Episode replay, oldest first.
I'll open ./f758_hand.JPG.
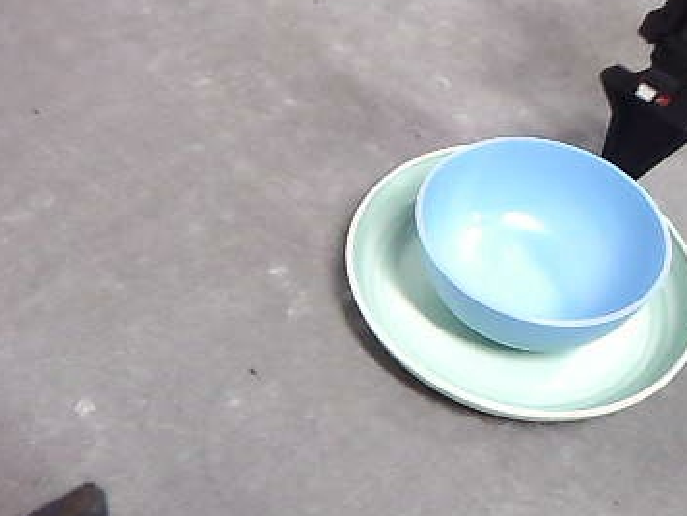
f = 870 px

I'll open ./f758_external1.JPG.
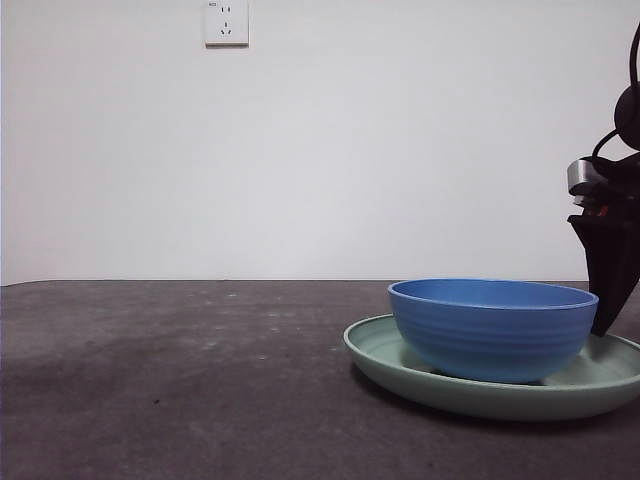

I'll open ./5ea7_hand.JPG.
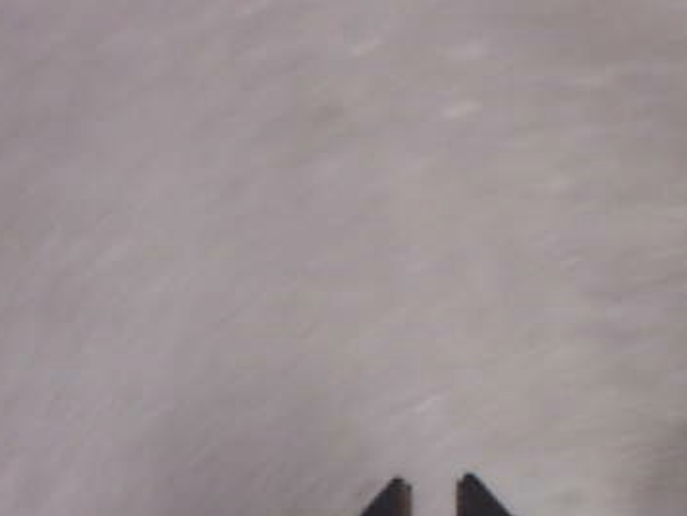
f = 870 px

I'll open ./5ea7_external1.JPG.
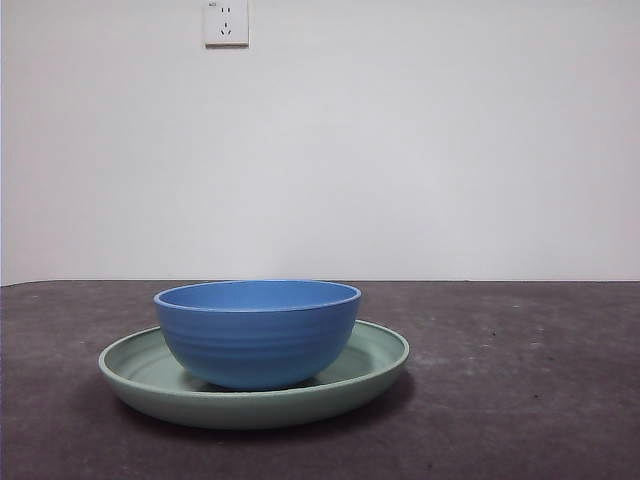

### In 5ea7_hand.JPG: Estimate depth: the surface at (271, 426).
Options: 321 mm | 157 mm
321 mm

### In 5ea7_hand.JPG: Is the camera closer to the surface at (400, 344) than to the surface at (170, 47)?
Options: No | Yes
Yes

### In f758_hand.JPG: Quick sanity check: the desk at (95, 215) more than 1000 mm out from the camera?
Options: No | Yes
No

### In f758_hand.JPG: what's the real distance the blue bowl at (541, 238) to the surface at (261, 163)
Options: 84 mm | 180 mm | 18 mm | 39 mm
180 mm

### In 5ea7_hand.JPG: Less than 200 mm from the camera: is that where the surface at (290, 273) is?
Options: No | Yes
No

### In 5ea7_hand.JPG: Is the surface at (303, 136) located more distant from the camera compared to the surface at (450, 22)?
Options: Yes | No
No

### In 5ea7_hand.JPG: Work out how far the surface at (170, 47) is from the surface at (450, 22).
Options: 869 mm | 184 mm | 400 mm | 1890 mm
184 mm

